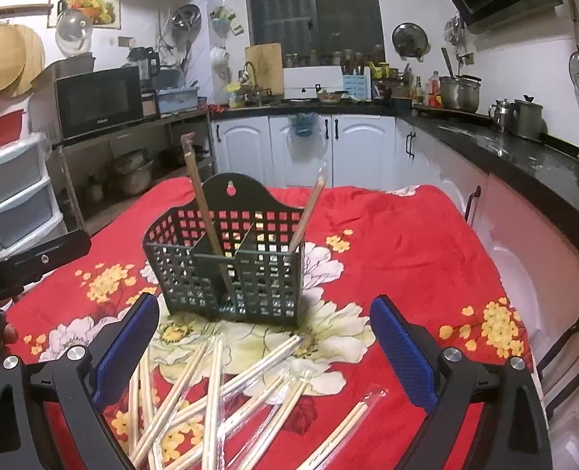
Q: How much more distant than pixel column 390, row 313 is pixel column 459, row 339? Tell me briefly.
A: Just about 14.5 centimetres.
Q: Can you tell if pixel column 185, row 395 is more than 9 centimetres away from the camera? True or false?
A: True
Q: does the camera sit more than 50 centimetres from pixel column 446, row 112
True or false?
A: True
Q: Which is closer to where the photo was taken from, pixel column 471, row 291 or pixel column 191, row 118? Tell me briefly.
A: Pixel column 471, row 291 is in front.
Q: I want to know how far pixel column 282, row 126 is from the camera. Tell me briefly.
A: Its depth is about 164.8 centimetres.
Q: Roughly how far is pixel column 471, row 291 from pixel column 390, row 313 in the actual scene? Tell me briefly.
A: My estimate is 29.8 centimetres.
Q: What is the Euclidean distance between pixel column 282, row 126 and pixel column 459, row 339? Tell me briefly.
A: Approximately 164.5 centimetres.
